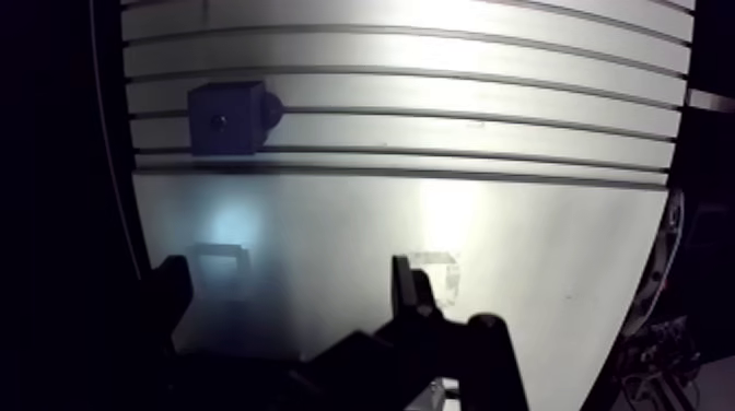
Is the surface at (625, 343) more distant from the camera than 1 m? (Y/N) Y
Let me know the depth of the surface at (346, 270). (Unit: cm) I'd say 58.2 cm.
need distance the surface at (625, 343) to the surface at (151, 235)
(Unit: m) I'd say 2.265 m.
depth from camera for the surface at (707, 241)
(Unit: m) Close to 1.682 m.
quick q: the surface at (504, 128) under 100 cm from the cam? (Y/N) Y
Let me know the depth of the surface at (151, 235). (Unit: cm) Estimated at 55.5 cm.
